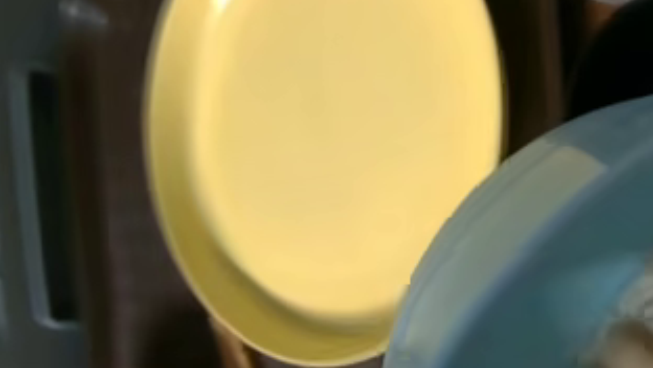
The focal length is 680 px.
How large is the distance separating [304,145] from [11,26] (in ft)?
0.702

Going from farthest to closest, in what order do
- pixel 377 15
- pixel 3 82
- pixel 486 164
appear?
1. pixel 3 82
2. pixel 377 15
3. pixel 486 164

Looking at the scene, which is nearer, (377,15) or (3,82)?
(377,15)

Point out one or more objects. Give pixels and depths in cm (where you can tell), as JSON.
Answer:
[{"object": "light-blue bowl", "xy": [547, 247]}, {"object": "yellow plate", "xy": [325, 99], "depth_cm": 27.4}]

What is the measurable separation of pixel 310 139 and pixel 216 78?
6.2 cm

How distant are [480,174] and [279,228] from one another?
0.110m

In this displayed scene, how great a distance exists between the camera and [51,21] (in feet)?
1.346

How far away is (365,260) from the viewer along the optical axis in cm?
26.3

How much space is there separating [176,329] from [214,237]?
6.9 cm

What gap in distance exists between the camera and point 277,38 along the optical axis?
29.1 cm

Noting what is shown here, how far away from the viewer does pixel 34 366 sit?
15.20 inches

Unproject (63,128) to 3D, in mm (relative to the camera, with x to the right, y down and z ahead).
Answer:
(-152, -32, 409)

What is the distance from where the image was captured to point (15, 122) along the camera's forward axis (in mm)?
393

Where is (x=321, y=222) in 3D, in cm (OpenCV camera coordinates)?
(-0.2, 1.6, 27.9)

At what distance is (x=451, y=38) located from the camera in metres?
0.224

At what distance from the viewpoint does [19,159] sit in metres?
0.393

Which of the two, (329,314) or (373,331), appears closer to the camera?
(373,331)

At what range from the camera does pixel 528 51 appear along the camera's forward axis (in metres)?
0.212
